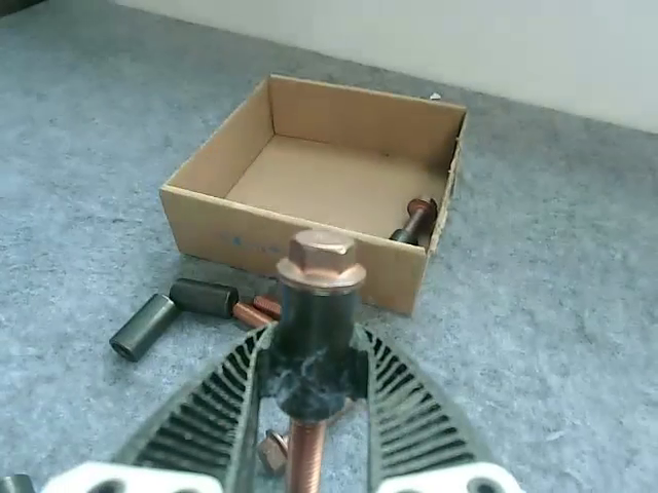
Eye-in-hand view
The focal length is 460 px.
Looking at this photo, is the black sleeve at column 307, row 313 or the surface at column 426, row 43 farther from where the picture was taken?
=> The surface at column 426, row 43.
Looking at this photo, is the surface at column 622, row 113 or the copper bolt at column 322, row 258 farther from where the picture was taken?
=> The surface at column 622, row 113.
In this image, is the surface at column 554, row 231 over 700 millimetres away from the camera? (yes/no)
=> No.
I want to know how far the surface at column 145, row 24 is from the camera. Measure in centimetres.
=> ~57.2 centimetres.
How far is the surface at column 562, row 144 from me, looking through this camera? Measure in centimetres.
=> ~38.0 centimetres.
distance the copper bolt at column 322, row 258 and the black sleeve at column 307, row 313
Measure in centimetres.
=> ~1.3 centimetres.
